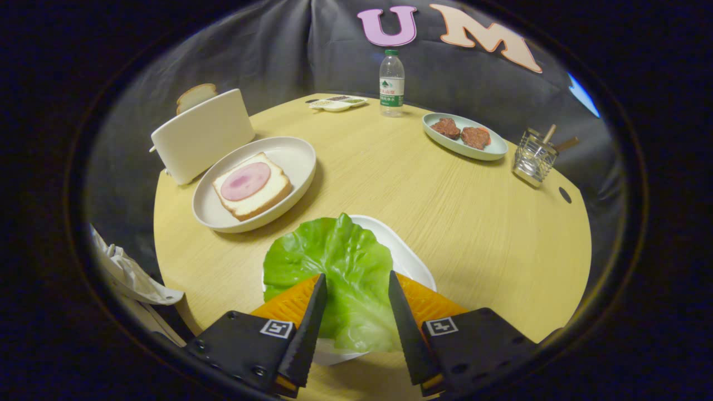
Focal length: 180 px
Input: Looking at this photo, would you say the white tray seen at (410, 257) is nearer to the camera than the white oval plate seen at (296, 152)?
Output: Yes
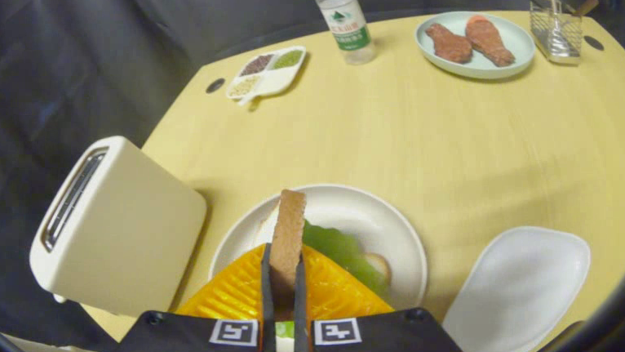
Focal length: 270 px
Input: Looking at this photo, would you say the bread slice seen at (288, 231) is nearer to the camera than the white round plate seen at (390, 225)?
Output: Yes
